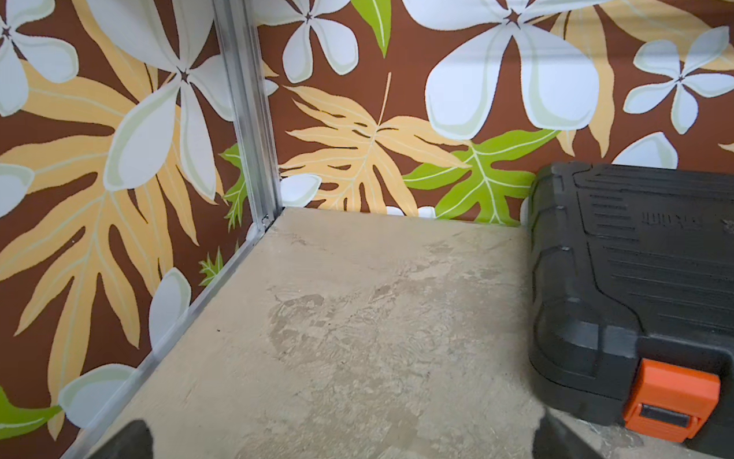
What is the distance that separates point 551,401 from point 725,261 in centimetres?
15.7

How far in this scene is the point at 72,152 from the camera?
0.291m

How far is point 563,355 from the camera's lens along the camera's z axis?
25.2 centimetres

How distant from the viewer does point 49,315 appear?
285 mm

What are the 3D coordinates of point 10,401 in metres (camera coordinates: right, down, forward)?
(-0.252, 0.113, 0.263)

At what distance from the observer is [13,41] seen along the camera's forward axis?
24.3cm

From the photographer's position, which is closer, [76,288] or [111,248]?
[76,288]

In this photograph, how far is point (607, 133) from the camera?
0.451m

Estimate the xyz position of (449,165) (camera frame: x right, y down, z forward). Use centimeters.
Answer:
(10.6, -7.8, 51.1)

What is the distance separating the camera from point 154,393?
30.9 centimetres

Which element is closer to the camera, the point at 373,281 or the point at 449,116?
the point at 373,281

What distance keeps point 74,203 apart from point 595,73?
1.678ft

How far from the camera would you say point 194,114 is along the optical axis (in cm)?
43.0

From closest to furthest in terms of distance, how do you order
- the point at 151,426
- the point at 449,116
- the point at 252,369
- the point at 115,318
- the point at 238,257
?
the point at 151,426 → the point at 252,369 → the point at 115,318 → the point at 449,116 → the point at 238,257

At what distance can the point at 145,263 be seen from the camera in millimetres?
375

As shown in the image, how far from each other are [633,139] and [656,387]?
0.307 metres

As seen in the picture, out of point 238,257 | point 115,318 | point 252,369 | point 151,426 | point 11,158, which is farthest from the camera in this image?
point 238,257

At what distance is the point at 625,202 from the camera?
36.6 cm

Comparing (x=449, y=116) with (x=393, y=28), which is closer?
(x=393, y=28)

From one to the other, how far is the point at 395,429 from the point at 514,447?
3.11 inches

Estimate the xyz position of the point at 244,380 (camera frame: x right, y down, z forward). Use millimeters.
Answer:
(-101, 116, 317)

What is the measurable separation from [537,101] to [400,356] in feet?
1.027

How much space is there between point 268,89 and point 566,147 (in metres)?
0.380
